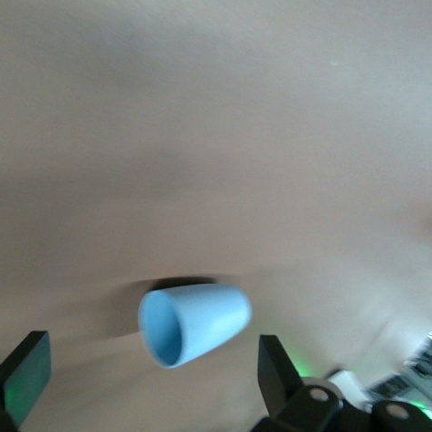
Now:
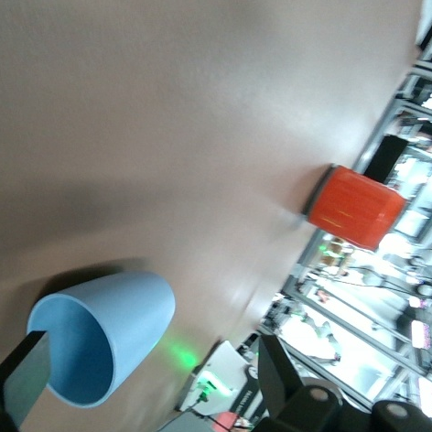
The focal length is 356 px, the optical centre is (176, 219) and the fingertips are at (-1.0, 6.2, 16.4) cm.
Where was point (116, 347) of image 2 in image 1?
[186, 332]
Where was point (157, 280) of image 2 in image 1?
[235, 292]
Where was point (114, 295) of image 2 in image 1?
[196, 297]
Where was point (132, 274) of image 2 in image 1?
[219, 285]
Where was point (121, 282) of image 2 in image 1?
[205, 289]
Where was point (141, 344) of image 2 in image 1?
[209, 336]
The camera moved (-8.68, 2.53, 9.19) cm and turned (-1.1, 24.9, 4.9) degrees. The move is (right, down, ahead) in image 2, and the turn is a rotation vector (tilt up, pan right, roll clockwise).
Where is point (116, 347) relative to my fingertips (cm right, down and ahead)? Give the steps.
Same point in image 1: (186, 332)
Lens distortion: small
With the camera's turn undone = (186, 332) rotated by (1.1, -24.9, -4.9) degrees = (34, 339)
Disparity in x = 34 - 116 = -82 px
Pixels from centre = 34 - 176 = -142 px
Depth = (focal length * move right - pixels from centre * move ahead) / disparity = (356 * (-8.68) - (-142) * 9.19) / (-82) = (-3090.08 - (-1304.98)) / (-82) = -1785.1 / (-82) = 21.8 cm
Right of the camera = (x - centre x) * depth / focal length = (116 - 176) * 21.8 / 356 = -3.7 cm
Down from the camera = (y - centre y) * depth / focal length = (347 - 219) * 21.8 / 356 = 7.8 cm
From the fingertips = (right, down, depth) - fingertips = (-3.7, 7.8, 21.8) - (-1.0, 6.2, 16.4) = (-2.7, 1.6, 5.4) cm
Between the fingers? no
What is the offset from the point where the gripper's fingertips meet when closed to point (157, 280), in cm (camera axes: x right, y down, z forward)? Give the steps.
Same point in image 1: (235, 292)
Lens distortion: small
With the camera's turn undone = (235, 292) rotated by (1.1, -24.9, -4.9) degrees = (84, 288)
Disparity in x = 84 - 157 = -73 px
Pixels from centre = 84 - 176 = -92 px
Depth = (focal length * move right - pixels from centre * move ahead) / disparity = (356 * (-8.68) - (-92) * 9.19) / (-73) = (-3090.08 - (-845.48)) / (-73) = -2244.6 / (-73) = 30.7 cm
Right of the camera = (x - centre x) * depth / focal length = (157 - 176) * 30.7 / 356 = -1.6 cm
Down from the camera = (y - centre y) * depth / focal length = (280 - 219) * 30.7 / 356 = 5.3 cm
From the fingertips = (right, down, depth) - fingertips = (-1.6, 5.3, 30.7) - (-1.0, 6.2, 16.4) = (-0.6, -0.9, 14.3) cm
Between the fingers? no
